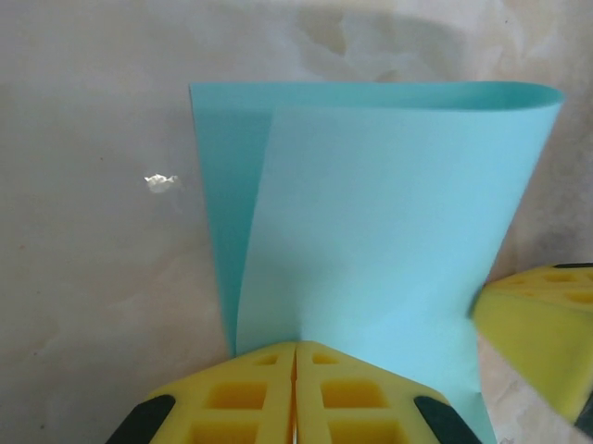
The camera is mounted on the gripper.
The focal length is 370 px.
What is the Euclidean distance between the spot at x=82, y=310 and the spot at x=162, y=302? Answer in mm.
14 millimeters.
Distance of the spot at x=542, y=311 from the lens?
Options: 102 millimeters | 67 millimeters | 153 millimeters | 230 millimeters
102 millimeters
Straight-line distance, the spot at x=542, y=311 to the spot at x=317, y=192?
Options: 73 millimeters | 105 millimeters
73 millimeters
Need depth of the spot at x=162, y=302 from the camera.
Options: 14 millimeters | 74 millimeters | 24 millimeters | 42 millimeters
74 millimeters
Looking at this photo, what's the depth of the spot at x=82, y=310?
Options: 67 millimeters | 34 millimeters
67 millimeters
i need the depth for the spot at x=554, y=310
Options: 99 millimeters | 47 millimeters | 22 millimeters
99 millimeters
How distant is the spot at x=554, y=310 from the spot at x=248, y=187?
Options: 178 millimeters | 353 millimeters | 45 millimeters | 89 millimeters
89 millimeters
